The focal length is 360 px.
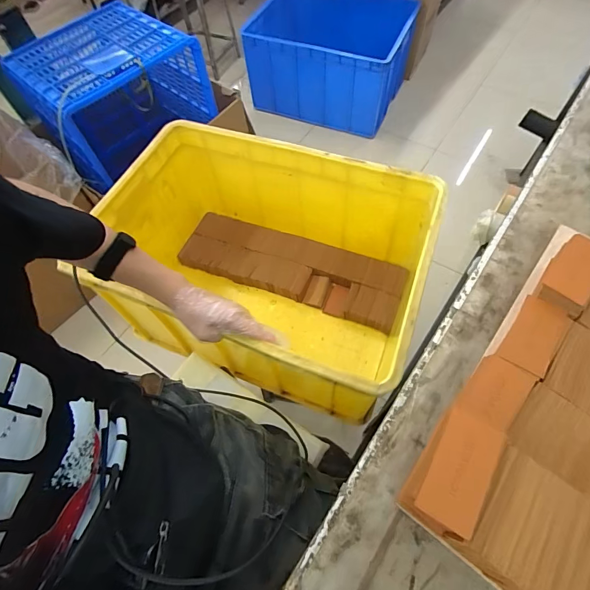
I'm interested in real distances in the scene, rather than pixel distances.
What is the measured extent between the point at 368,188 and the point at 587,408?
1.664 feet

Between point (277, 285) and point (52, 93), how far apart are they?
0.841 metres

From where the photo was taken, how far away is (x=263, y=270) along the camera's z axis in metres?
0.882

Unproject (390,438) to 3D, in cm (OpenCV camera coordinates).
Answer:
(9.6, 14.5, 36.7)

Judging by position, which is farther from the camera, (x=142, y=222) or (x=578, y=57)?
(x=578, y=57)

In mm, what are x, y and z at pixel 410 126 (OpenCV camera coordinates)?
(558, -818, 1767)

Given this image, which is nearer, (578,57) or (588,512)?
(588,512)

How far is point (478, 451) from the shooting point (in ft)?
0.904

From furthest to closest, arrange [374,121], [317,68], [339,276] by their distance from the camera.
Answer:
[374,121], [317,68], [339,276]

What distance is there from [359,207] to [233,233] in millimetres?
352

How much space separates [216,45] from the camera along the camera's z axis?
206.7 centimetres

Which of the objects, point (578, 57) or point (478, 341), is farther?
point (578, 57)

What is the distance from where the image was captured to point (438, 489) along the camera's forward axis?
26.8 centimetres

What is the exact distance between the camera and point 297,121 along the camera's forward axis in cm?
186.3

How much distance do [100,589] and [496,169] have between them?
1.873 metres

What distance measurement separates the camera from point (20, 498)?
0.804 ft

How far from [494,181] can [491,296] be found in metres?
1.448

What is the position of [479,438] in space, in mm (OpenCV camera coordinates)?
(142, 110, 280)

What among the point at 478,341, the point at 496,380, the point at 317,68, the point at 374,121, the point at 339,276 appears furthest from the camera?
the point at 374,121

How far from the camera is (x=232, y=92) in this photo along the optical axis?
53.47 inches

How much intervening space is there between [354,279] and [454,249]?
2.752 feet

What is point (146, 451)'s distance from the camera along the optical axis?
400 mm

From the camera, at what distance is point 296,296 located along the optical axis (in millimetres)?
871
